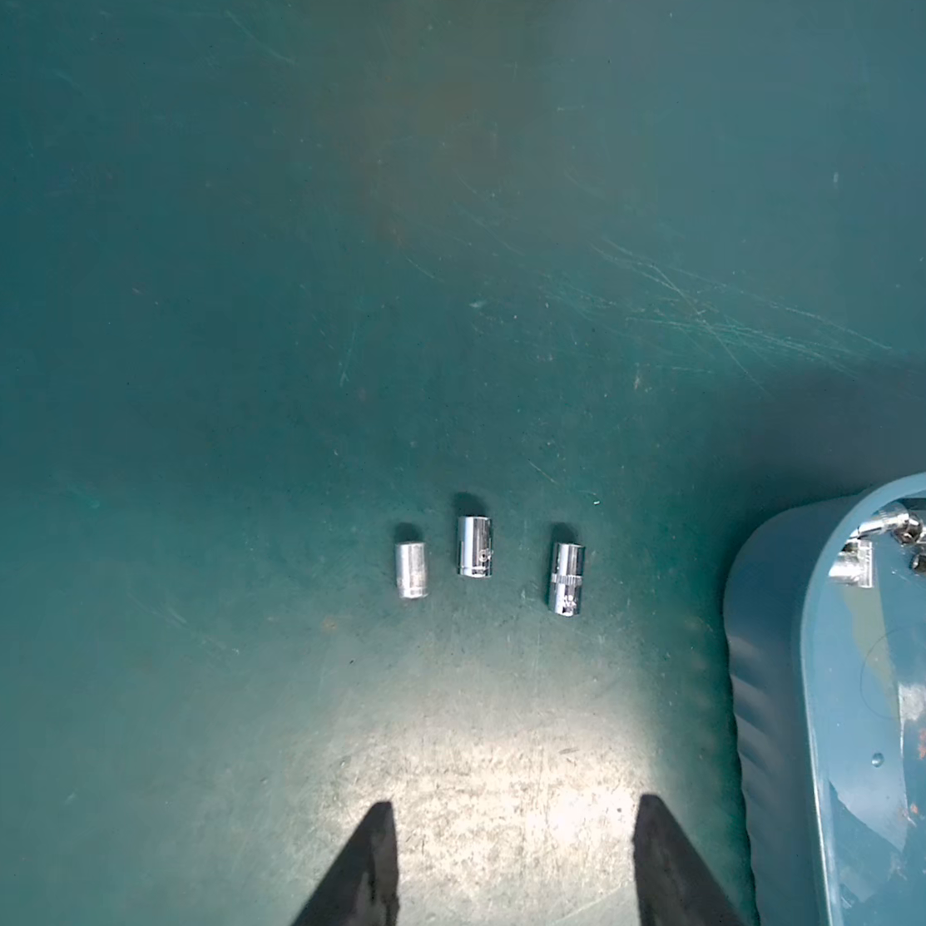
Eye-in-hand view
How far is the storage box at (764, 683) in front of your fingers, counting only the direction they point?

0.080 m

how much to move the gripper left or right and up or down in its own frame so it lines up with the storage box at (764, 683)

right: 0.086 m; down: 0.062 m

